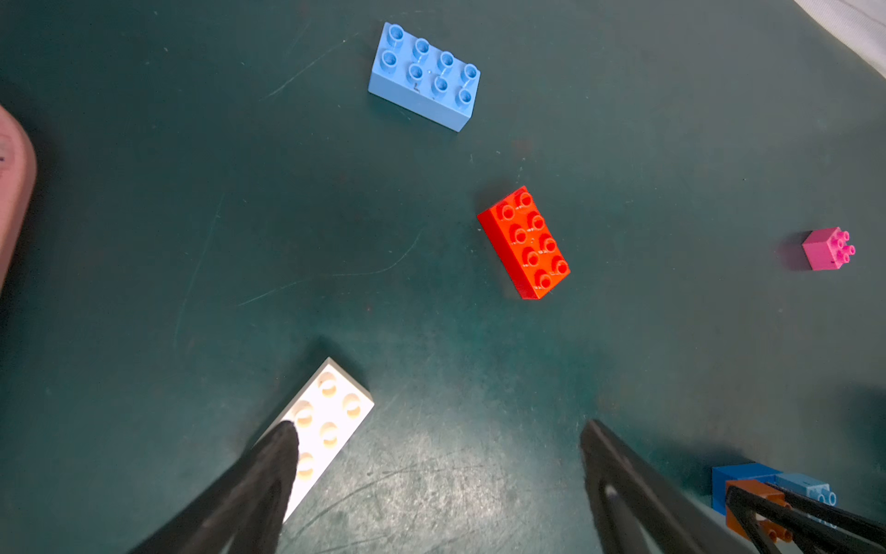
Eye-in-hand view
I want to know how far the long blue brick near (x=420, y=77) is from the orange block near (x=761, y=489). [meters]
0.364

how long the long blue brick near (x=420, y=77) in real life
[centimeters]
6.1

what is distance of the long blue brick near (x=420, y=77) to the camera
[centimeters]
17.9

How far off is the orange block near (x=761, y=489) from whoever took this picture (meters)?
0.231

